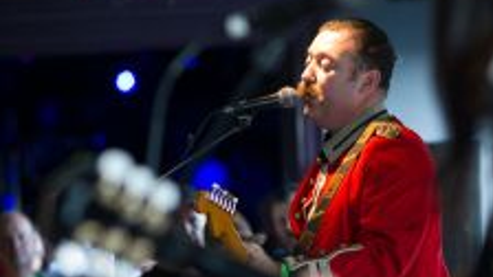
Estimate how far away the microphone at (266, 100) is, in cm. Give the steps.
Opposite edges: (222, 107), (301, 96)
Real size across the line of sight ≈ 15.1 cm
Apparent size = √((301 − 222)² + (107 − 96)²) = 80 px
Focal length ≈ 1730 px
Distance from the camera = focal length × real size / apparent size = 1730 × 15.1 / 80 = 326.5 cm
